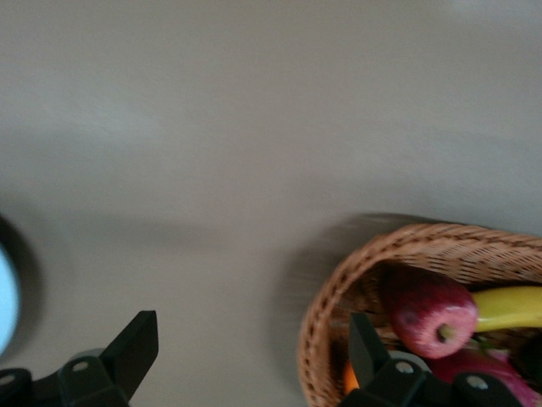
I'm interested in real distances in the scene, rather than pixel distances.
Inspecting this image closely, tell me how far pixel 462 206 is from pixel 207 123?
0.909 feet

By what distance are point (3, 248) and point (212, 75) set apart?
0.276 m

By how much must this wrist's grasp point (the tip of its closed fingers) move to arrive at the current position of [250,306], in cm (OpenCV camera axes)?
(-1.5, 4.5, 18.9)

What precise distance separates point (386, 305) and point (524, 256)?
0.448 ft

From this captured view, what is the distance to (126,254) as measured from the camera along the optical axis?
34.2cm

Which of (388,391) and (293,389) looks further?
(293,389)

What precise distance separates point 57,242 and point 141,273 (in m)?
0.091

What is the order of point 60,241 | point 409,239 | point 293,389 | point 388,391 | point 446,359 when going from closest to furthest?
point 388,391, point 409,239, point 446,359, point 60,241, point 293,389

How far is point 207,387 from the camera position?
1.204 ft

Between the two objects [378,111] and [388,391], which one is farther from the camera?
[378,111]

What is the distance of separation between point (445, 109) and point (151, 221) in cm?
31.9

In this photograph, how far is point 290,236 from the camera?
343 millimetres

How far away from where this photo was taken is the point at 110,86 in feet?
1.037

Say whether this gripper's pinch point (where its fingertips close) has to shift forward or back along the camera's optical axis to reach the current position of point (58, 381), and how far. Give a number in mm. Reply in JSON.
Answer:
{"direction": "back", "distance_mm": 66}

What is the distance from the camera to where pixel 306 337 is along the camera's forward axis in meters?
0.292

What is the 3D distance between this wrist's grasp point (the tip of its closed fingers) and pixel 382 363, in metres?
0.071

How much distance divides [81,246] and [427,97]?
38.4 cm

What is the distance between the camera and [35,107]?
0.317m

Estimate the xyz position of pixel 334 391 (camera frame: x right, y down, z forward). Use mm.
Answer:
(61, 182, 322)

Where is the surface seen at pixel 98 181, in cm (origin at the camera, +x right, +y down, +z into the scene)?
(-17.7, -2.6, 32.9)

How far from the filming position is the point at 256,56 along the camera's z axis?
0.315 m

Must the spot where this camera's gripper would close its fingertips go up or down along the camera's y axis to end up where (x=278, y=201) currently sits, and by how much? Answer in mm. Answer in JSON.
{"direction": "up", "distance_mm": 68}

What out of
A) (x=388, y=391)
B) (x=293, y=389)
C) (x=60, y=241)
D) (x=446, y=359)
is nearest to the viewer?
(x=388, y=391)

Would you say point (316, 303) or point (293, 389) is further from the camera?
point (293, 389)

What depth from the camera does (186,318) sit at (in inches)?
13.94

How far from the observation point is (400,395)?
9.0 centimetres

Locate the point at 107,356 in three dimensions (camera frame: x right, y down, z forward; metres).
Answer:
(-0.058, 0.053, 0.114)
